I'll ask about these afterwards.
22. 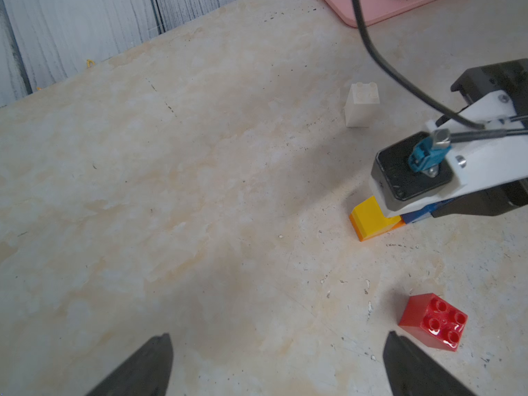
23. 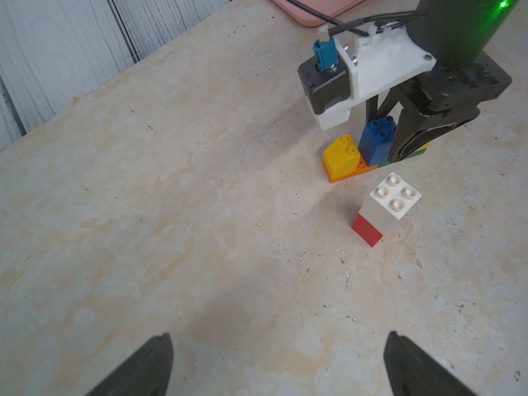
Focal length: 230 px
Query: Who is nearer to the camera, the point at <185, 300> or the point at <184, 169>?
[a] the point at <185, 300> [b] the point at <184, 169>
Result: [a] the point at <185, 300>
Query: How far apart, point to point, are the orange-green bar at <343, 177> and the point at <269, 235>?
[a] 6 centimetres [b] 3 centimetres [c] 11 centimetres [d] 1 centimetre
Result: [c] 11 centimetres
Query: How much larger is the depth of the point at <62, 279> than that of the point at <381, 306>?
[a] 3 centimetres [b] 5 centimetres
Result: [b] 5 centimetres
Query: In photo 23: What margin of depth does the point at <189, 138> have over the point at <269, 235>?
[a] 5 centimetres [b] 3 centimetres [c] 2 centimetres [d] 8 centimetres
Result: [d] 8 centimetres
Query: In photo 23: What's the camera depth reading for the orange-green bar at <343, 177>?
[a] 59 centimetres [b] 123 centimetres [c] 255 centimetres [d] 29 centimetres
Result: [d] 29 centimetres
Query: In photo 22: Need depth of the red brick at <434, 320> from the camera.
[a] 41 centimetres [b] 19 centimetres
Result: [b] 19 centimetres
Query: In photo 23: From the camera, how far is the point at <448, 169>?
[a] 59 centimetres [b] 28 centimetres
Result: [b] 28 centimetres
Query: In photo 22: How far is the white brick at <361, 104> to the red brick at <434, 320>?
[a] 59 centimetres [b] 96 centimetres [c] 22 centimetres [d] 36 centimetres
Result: [c] 22 centimetres
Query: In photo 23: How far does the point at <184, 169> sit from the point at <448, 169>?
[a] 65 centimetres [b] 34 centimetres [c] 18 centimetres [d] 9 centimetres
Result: [b] 34 centimetres
